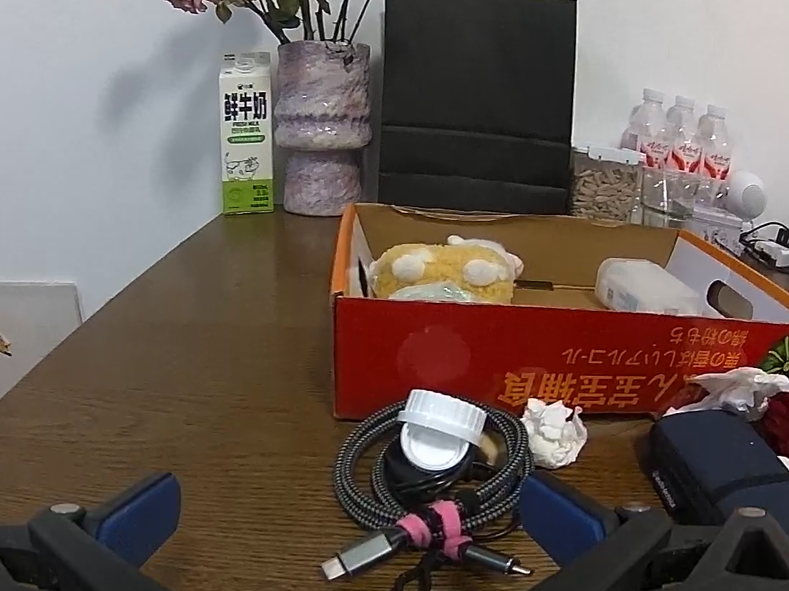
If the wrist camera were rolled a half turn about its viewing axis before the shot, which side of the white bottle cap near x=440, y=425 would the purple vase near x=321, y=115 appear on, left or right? right
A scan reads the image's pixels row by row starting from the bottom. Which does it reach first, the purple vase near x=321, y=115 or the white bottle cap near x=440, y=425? the white bottle cap
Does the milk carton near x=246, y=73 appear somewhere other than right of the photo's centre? yes
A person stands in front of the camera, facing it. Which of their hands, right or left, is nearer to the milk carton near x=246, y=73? right
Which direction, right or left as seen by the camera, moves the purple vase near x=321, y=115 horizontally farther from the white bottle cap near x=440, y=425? left
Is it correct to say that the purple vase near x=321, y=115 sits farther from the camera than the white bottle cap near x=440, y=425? yes
